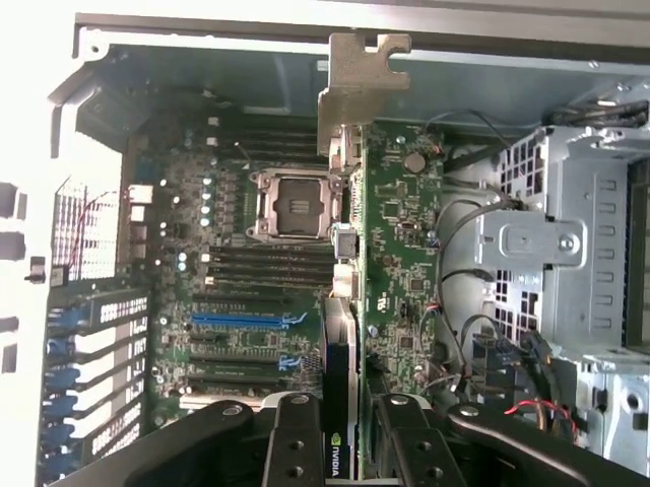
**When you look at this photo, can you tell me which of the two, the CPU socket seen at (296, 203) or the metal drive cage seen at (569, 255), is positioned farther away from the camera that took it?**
The CPU socket.

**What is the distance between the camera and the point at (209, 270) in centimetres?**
38.3 cm.

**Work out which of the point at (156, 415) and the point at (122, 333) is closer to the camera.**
The point at (122, 333).

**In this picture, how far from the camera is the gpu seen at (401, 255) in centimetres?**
40.3 cm.

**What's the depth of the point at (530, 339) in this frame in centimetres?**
31.1 cm.

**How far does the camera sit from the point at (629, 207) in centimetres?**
32.6 cm.

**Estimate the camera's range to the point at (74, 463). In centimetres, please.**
28.5 cm.

